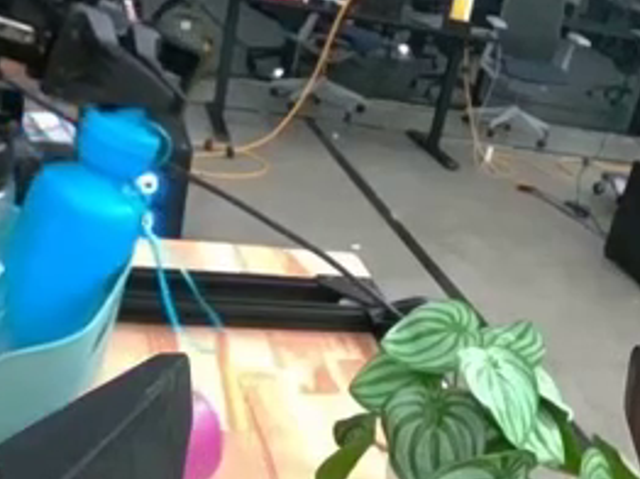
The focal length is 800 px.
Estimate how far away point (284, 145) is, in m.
4.253
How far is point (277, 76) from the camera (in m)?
4.683
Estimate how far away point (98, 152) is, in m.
0.474
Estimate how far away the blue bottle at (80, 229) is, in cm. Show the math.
Real size ~ 7.0 cm
Opposite edges: (22, 205), (132, 252)
Apparent size = sqrt((132 - 22)**2 + (252 - 205)**2) = 120 px
Distance = focal length * real size / apparent size = 800 * 7.0 / 120 = 46.7 cm
